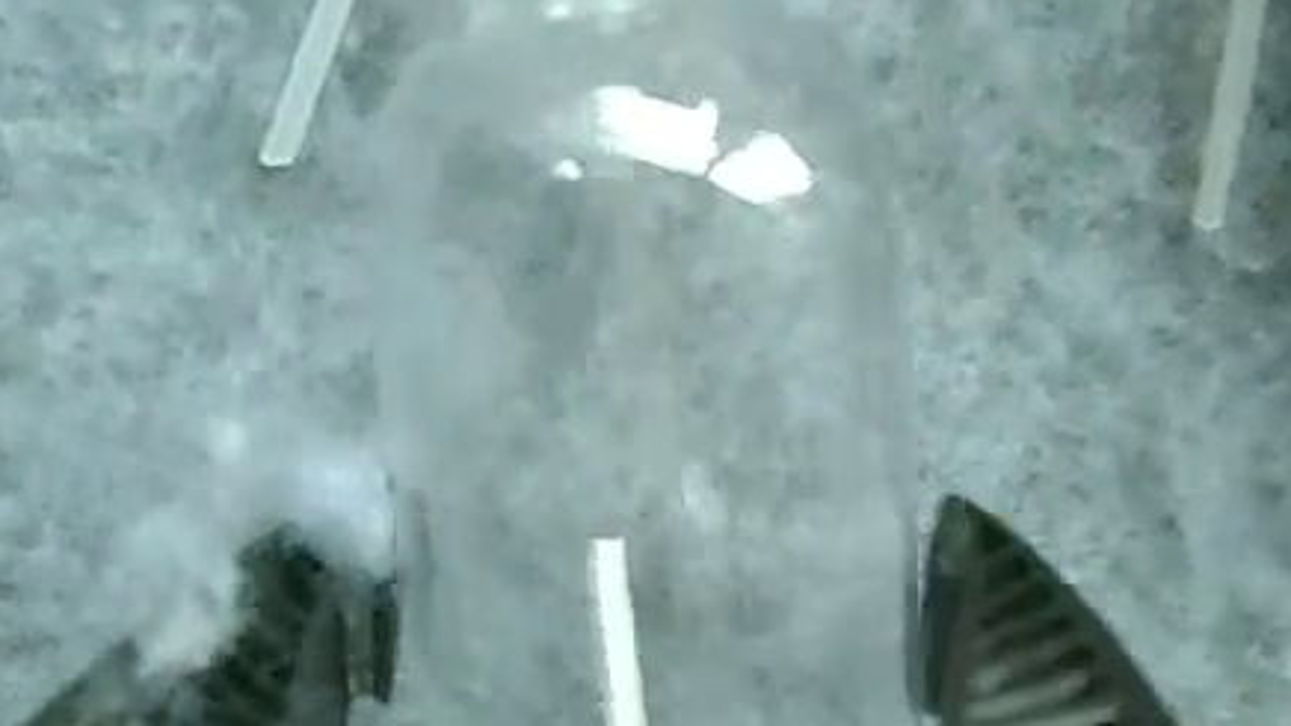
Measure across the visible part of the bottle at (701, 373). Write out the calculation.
True size ≈ 5.3 cm
Endpoints: (384, 396), (901, 360)
Size in pixels = √((901 − 384)² + (396 − 360)²) = 518 px
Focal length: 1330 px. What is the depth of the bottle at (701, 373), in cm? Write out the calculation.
Depth = focal length × true size / size in pixels = 1330 × 5.3 / 518 = 13.6 cm
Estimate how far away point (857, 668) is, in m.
0.138
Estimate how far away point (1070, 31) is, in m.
0.138
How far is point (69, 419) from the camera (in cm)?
12.5
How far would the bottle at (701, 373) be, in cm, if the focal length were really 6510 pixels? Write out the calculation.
Depth = focal length × true size / size in pixels = 6510 × 5.3 / 518 = 66.6 cm
